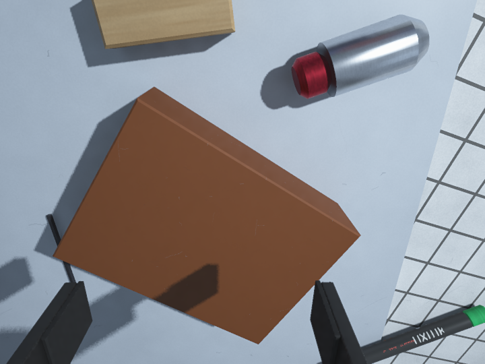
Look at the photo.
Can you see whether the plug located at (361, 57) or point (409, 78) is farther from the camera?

point (409, 78)

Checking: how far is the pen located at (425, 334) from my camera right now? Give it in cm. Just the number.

21.9

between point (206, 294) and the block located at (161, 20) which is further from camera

point (206, 294)

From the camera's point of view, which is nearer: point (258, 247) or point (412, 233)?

point (258, 247)

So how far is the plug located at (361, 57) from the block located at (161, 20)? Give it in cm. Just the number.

8.1

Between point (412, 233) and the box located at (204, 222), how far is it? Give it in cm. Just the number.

13.6

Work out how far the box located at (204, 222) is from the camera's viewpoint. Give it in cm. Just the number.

14.1

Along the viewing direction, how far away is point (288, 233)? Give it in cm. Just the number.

14.7

